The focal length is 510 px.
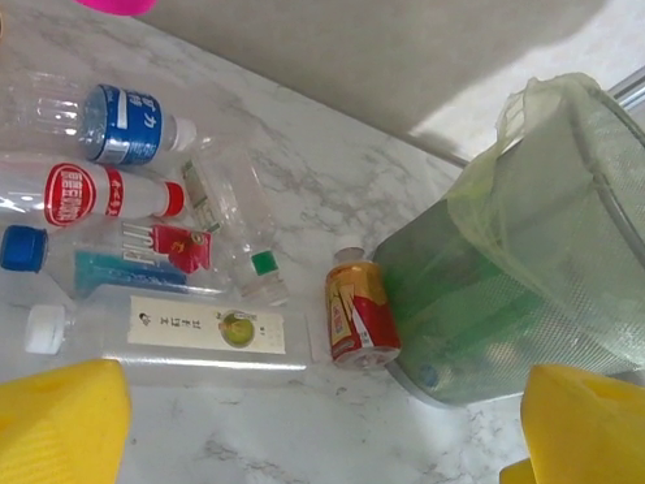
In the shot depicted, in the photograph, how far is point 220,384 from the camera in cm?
41.7

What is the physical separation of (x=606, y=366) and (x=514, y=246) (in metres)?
0.128

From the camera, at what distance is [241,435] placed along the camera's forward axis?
0.410m

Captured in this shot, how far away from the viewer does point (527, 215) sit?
41.1 centimetres

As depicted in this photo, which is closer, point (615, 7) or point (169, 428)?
point (169, 428)

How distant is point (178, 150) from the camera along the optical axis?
455 millimetres

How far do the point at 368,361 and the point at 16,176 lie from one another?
0.338 m

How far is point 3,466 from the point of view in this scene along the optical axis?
0.062 metres

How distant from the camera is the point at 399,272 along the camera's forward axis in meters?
0.534

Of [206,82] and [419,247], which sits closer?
[419,247]

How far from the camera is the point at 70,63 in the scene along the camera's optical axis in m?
0.468

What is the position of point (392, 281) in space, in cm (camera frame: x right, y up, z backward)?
(7.3, -4.2, -53.9)

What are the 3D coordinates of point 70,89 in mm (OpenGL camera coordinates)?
(-191, 116, -380)

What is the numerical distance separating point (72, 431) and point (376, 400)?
0.466 metres

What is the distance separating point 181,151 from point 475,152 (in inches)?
23.63

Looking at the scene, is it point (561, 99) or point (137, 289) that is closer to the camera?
point (137, 289)

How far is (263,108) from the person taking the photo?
2.017ft
